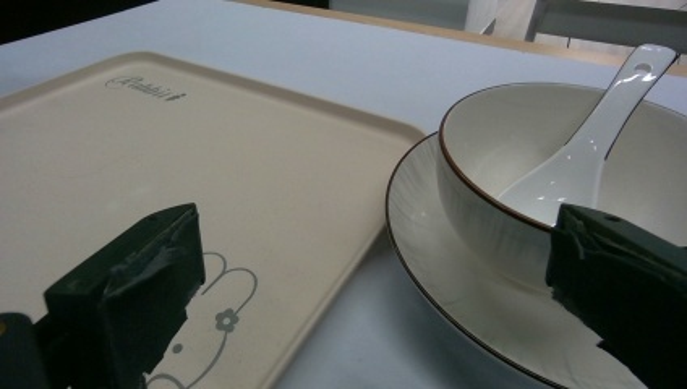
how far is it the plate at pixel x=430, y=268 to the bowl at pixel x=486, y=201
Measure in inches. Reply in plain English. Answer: Around 2.5 inches.
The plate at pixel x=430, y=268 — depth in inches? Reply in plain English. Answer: The plate at pixel x=430, y=268 sits about 7.0 inches away.
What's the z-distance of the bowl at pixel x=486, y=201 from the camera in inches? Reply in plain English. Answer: 4.9 inches, roughly.
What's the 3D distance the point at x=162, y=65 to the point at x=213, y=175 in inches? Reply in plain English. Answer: About 8.7 inches, straight-line.
